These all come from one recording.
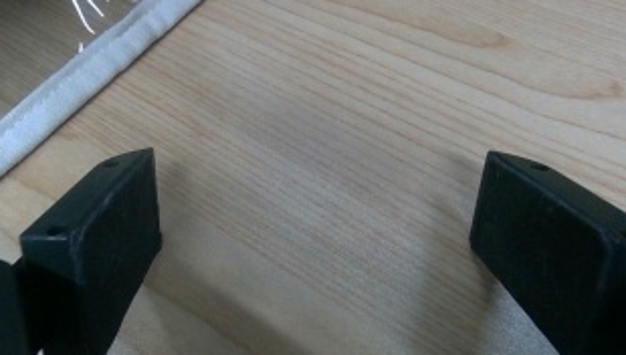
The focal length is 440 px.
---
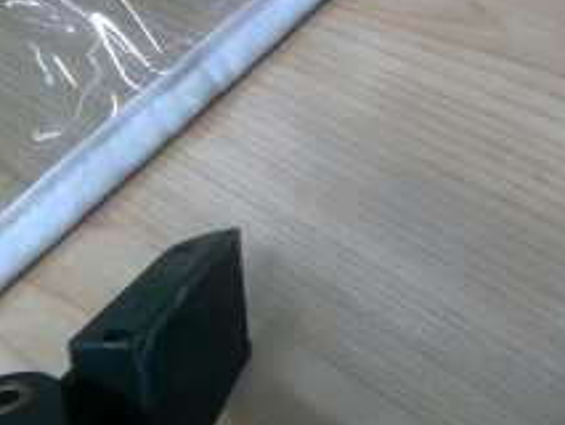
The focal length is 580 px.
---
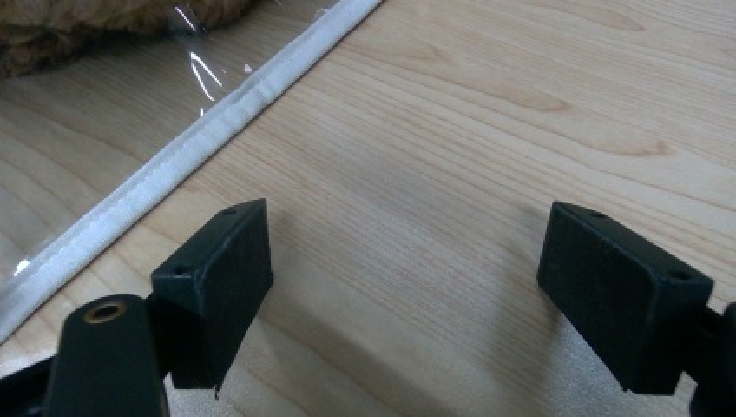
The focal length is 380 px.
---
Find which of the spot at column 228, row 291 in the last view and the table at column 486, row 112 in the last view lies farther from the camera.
The table at column 486, row 112 in the last view.

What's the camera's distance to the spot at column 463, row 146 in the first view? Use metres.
0.121 m.

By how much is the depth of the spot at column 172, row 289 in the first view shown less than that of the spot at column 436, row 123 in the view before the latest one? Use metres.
0.029 m.

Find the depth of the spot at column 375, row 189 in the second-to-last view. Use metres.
0.121 m.

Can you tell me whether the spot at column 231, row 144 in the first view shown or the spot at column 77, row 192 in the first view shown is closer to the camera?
The spot at column 77, row 192 in the first view shown.

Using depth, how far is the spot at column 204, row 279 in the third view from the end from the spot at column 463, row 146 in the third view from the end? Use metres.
0.075 m.

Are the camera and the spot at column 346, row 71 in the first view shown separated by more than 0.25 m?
No.

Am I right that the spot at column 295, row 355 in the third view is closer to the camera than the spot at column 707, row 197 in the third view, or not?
Yes.

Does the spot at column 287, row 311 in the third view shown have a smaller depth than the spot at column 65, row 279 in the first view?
No.

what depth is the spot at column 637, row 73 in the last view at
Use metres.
0.142 m.

